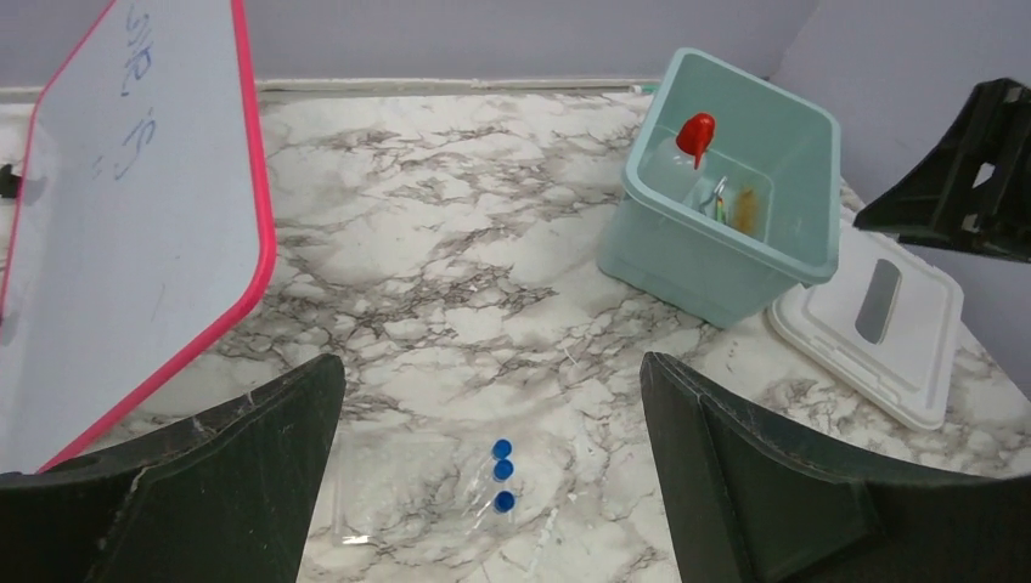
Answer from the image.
To move the whiteboard at (141, 254) toward the middle of the image, do I slide it right or left?
A. left
B. right
B.
Which side border of the image, right or left, has more space between it and the whiteboard at (141, 254)?
A. left
B. right
B.
